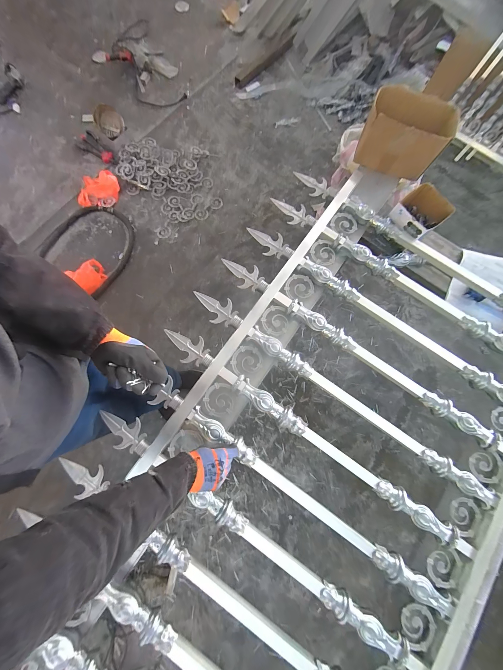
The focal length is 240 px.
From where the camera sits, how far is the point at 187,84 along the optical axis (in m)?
1.63

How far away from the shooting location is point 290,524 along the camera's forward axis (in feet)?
3.89

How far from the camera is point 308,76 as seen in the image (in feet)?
5.52

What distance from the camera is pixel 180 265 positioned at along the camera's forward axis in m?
1.43

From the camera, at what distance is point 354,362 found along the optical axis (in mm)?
1347

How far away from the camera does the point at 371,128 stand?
744 millimetres

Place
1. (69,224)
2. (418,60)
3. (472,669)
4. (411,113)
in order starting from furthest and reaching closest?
(418,60) > (69,224) > (472,669) > (411,113)

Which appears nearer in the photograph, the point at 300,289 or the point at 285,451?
the point at 300,289

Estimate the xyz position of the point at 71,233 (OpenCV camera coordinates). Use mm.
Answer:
(-1079, -611, 1433)

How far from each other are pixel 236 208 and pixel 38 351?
1.41 m

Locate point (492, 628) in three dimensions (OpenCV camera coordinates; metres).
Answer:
(1.119, 1.362, 1.110)

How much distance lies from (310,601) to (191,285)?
66.19 inches

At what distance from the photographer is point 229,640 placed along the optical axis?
1132 millimetres

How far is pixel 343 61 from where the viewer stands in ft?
5.55

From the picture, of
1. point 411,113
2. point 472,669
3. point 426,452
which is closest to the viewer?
point 426,452

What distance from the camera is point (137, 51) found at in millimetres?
1669

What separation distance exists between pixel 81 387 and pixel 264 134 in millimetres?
1948

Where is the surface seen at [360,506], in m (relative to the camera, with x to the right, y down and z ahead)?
(0.531, 0.834, 1.164)

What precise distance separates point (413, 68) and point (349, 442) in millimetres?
2544

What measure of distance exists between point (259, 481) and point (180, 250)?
138.2 cm

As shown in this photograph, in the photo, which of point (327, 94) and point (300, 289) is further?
point (327, 94)

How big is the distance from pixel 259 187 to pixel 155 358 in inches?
60.14
